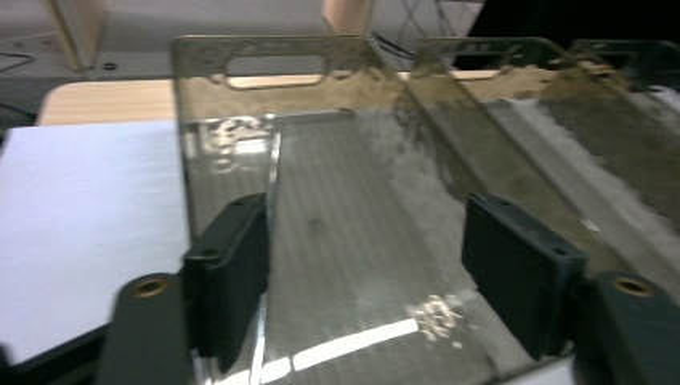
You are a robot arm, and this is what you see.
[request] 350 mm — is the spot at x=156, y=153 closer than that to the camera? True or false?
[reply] True
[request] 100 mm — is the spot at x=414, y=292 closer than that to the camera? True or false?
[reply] False
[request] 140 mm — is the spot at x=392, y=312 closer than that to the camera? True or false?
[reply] False
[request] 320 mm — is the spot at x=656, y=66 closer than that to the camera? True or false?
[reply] False
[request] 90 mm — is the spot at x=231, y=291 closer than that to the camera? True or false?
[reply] True
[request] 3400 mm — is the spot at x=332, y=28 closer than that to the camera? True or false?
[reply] True
